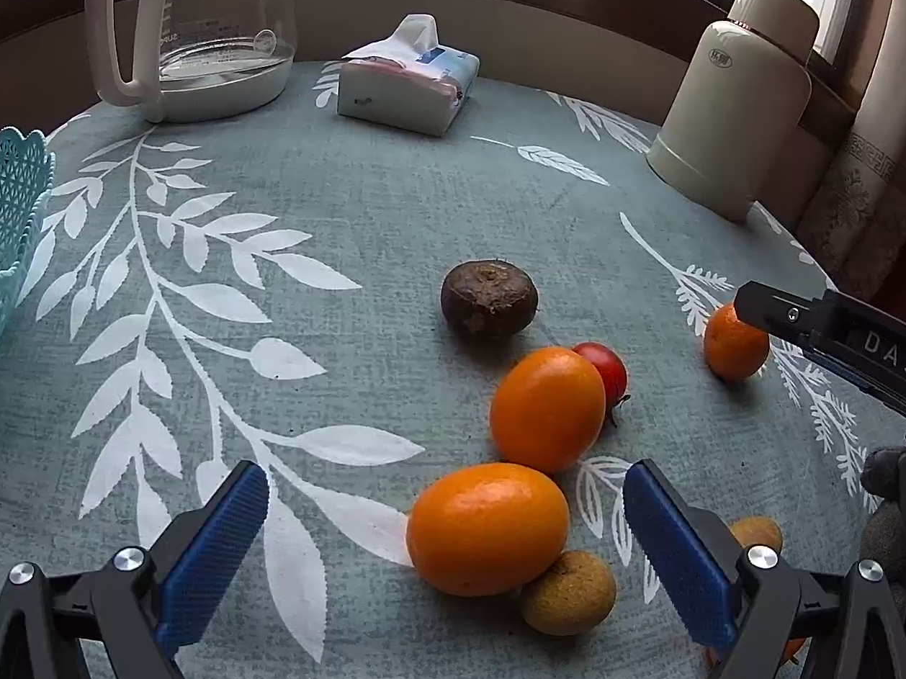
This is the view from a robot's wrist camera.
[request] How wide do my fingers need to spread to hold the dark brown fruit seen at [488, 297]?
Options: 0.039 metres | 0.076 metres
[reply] 0.039 metres
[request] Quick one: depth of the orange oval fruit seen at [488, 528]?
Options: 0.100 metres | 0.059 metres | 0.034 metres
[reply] 0.100 metres
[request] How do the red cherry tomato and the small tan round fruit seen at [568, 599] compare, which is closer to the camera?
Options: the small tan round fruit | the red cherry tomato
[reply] the small tan round fruit
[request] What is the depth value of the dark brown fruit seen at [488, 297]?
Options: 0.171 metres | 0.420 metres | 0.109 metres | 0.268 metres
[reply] 0.171 metres
